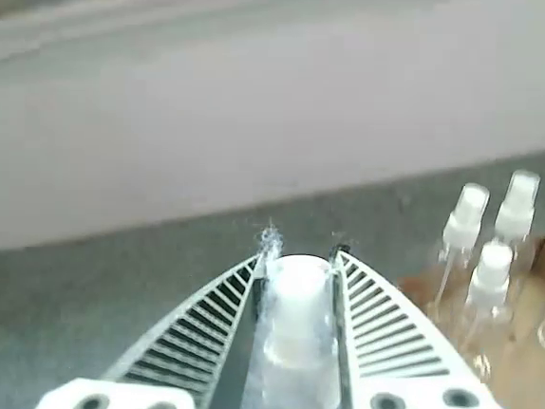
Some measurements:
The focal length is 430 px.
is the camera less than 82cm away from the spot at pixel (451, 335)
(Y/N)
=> Y
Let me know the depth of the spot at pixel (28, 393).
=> It's 42.4cm away.
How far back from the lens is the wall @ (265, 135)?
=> It's 49.8cm away.
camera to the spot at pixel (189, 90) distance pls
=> It's 45.4cm away.
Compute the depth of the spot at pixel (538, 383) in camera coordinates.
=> The depth is 34.1cm.
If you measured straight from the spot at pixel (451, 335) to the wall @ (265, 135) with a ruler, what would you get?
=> Looks like 28.4cm.
